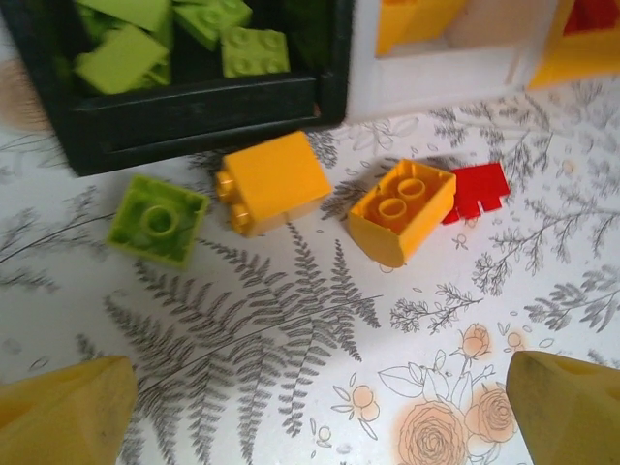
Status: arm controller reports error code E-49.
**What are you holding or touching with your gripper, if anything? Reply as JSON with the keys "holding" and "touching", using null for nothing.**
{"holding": null, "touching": null}

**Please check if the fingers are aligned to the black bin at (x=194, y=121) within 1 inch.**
Nope

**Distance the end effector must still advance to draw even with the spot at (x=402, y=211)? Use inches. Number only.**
3.8

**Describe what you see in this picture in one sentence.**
Green, yellow-orange and red toy bricks lie on a white surface printed with ferns and flowers, in front of a black bin of green bricks and a white bin with orange pieces in it.

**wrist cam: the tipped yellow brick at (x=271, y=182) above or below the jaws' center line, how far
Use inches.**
up: 0.8

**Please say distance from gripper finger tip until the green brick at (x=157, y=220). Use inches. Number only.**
4.0

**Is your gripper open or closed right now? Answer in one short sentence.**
My gripper is open.

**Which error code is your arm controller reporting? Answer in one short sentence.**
The arm controller is reporting error code E-49.

